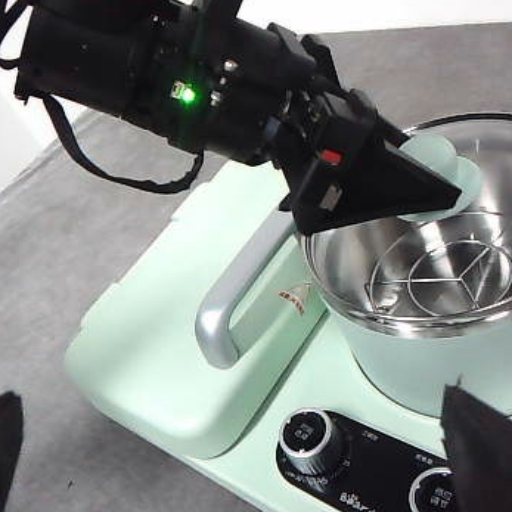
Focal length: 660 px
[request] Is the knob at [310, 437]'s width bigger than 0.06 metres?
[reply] No.
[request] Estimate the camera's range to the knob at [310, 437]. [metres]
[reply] Roughly 0.383 metres from the viewpoint.
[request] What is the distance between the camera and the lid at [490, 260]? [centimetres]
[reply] Maybe 38.8 centimetres.
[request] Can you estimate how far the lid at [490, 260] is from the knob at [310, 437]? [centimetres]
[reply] ~14.7 centimetres
